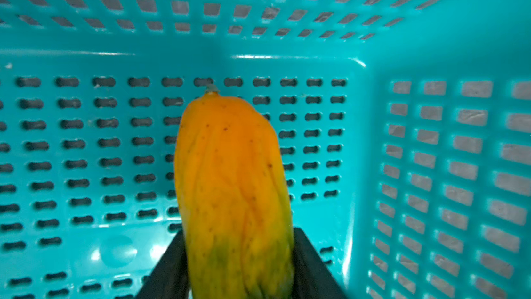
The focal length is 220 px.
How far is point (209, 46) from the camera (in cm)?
10.4
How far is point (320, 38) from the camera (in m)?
0.100
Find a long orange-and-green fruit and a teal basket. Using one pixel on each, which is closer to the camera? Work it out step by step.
Long orange-and-green fruit: pixel (235, 209), depth ≈ 6.5 cm
Teal basket: pixel (371, 34), depth ≈ 9.8 cm
Compare the depths: 6.5 < 9.8
Answer: long orange-and-green fruit
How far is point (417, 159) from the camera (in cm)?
10.5
